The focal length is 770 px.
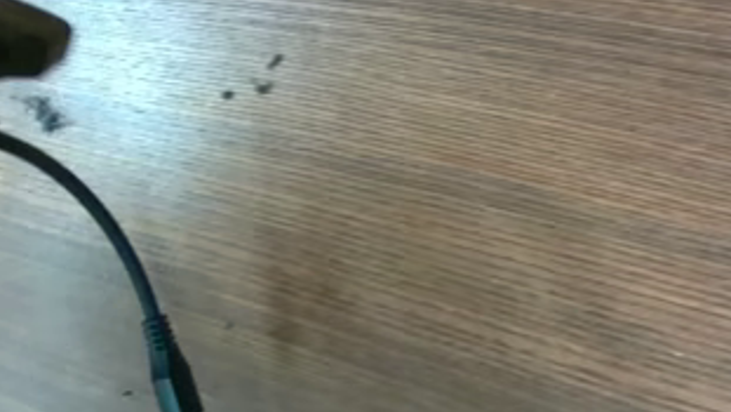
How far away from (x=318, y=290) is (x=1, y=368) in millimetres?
155

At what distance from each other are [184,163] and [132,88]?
0.132ft

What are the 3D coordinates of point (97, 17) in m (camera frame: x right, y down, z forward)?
(-0.114, -0.080, 0.318)

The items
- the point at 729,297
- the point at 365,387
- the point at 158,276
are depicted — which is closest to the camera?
the point at 729,297

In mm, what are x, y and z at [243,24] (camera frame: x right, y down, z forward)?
(-49, -70, 301)

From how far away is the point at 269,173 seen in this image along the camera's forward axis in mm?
295

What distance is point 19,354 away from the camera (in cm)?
31.8

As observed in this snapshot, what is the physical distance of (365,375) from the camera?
11.08 inches

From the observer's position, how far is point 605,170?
0.877ft

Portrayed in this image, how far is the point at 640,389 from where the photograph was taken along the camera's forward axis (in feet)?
0.854

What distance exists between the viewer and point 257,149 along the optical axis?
29.7cm

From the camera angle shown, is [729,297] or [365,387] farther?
[365,387]

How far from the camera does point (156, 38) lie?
310 mm

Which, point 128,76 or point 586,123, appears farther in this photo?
point 128,76

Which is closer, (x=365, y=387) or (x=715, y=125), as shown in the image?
(x=715, y=125)

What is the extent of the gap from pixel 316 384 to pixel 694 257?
13.4 cm

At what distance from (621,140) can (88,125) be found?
206 mm

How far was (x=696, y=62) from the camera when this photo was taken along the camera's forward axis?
263 mm

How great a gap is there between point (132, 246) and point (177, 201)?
27 mm

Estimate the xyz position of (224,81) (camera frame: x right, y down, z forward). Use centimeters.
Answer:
(-5.6, -4.9, 30.2)

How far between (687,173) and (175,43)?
0.192m

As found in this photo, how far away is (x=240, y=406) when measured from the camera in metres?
0.292

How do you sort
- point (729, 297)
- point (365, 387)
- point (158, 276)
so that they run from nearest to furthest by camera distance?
point (729, 297) → point (365, 387) → point (158, 276)
